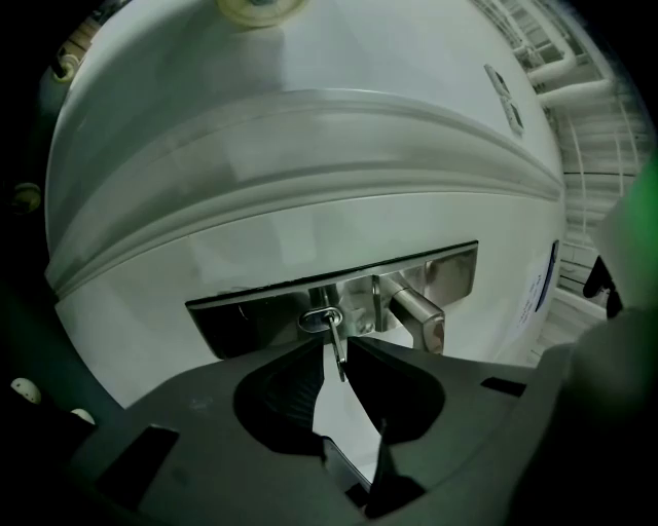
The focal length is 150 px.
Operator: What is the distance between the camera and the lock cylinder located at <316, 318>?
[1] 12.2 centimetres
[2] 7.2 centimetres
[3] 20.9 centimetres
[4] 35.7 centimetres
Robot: 1
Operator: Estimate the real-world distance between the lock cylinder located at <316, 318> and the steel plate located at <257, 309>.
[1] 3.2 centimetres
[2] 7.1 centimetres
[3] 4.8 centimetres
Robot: 3
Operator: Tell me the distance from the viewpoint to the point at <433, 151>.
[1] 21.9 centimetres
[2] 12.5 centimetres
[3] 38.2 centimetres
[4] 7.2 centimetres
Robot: 2
